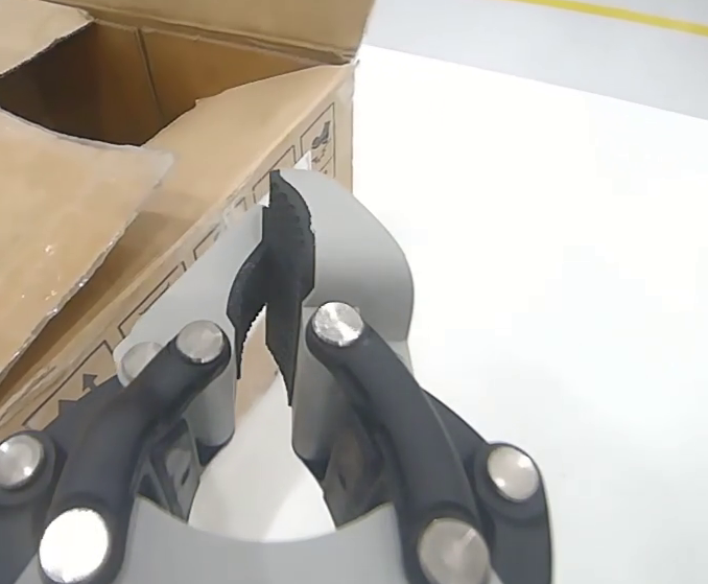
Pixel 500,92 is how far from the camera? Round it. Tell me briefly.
In this image, the depth of pixel 500,92 is roughly 51 centimetres.
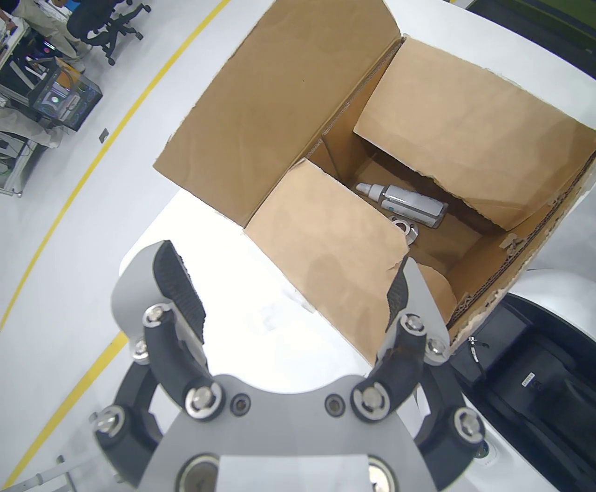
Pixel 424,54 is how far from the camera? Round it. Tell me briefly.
In this image, the depth of pixel 424,54 is roughly 24 centimetres.
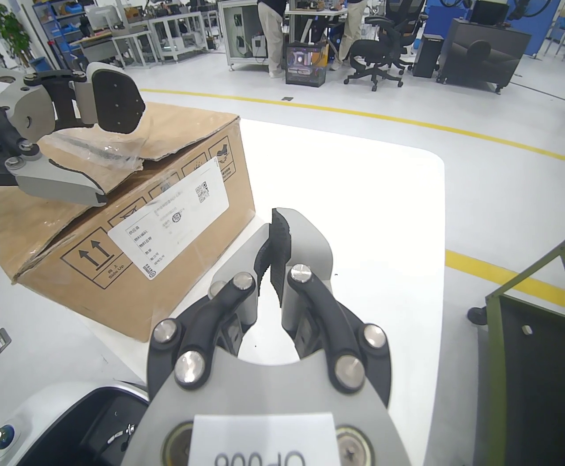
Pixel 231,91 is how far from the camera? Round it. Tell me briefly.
In this image, the depth of pixel 231,91 is roughly 264 centimetres.
